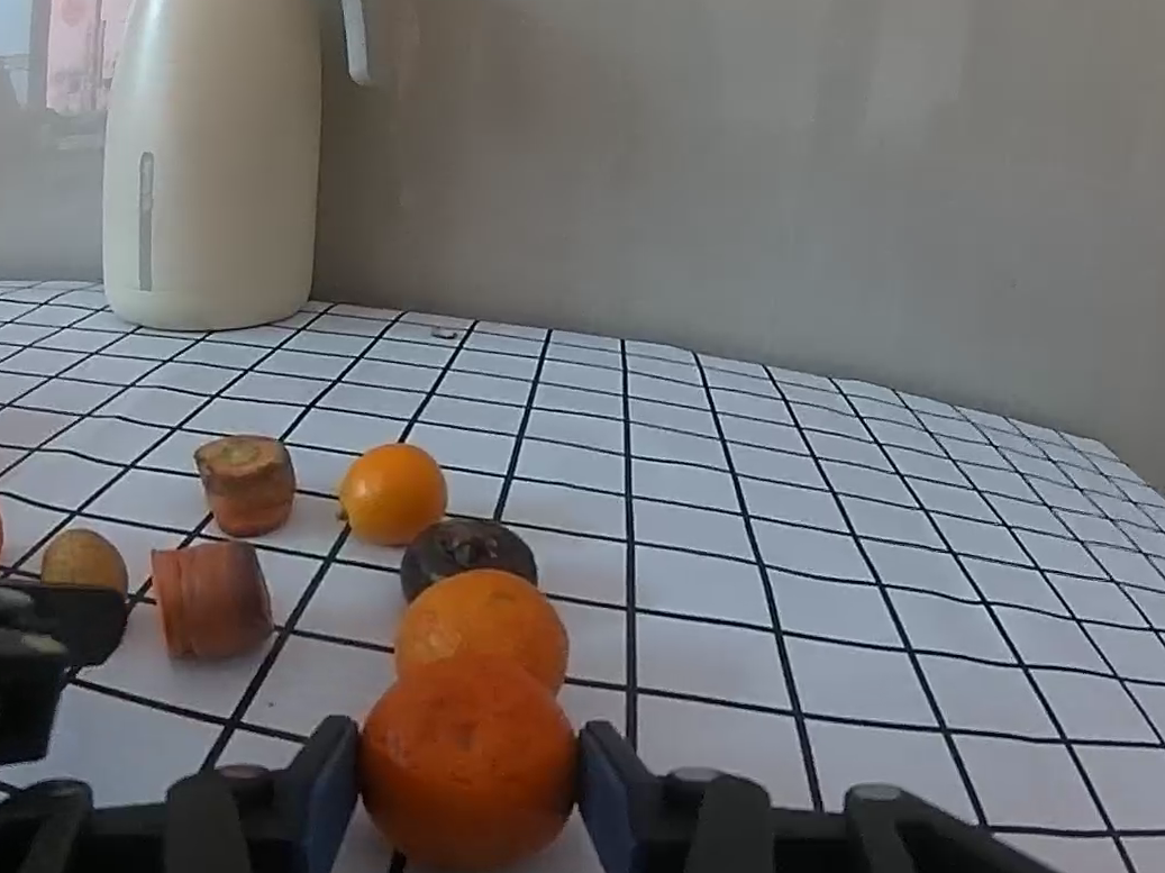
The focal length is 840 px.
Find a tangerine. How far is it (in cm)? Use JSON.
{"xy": [469, 757], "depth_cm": 13.0}
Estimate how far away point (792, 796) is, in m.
0.19
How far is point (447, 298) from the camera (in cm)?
55.3
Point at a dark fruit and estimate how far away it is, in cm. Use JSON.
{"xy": [456, 544], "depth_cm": 23.4}
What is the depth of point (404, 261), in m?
0.55
